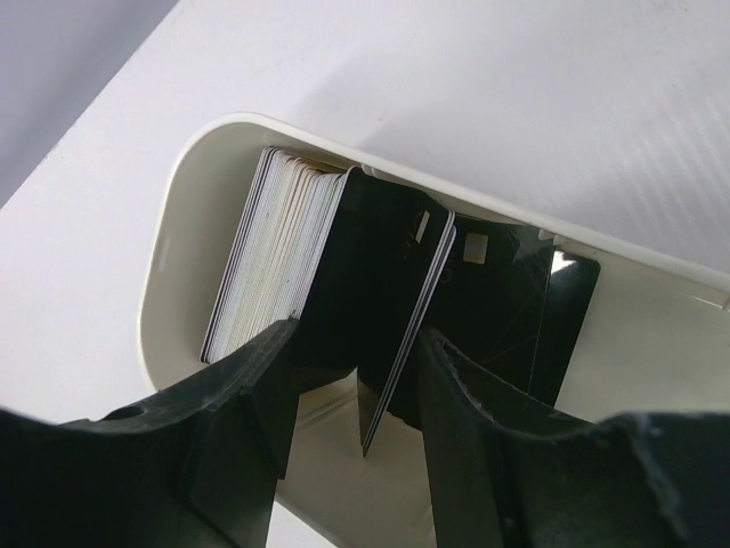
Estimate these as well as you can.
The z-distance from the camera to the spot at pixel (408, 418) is 149 mm.
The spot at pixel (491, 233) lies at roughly 159 mm from the camera.
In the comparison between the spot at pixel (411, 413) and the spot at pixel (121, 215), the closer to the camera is the spot at pixel (411, 413).
